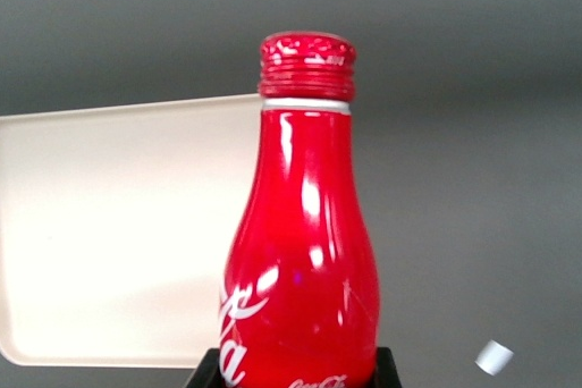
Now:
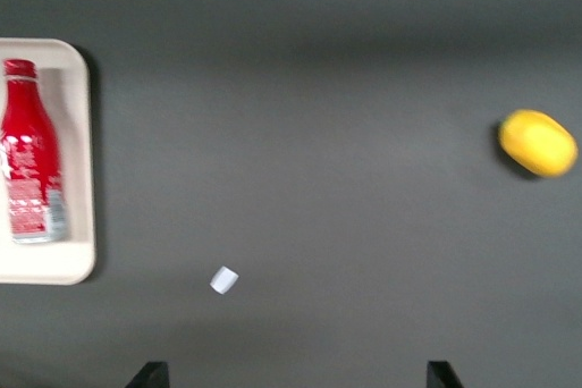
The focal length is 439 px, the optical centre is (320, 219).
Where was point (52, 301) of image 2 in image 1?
hidden
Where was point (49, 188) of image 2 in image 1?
hidden
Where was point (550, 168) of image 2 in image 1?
out of view
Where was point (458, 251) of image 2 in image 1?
out of view
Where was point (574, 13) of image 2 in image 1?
out of view
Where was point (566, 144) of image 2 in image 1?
out of view
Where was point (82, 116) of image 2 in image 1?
hidden
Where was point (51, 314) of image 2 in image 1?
out of view
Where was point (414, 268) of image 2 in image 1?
out of view
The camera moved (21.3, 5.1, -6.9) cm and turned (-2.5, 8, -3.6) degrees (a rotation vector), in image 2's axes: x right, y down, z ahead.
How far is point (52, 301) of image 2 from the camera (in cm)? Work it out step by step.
In image 1: hidden, so can't triangulate
Estimated depth ≈ 50.1 cm
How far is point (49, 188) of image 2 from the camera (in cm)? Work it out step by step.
In image 1: hidden, so can't triangulate
Estimated depth ≈ 46.7 cm
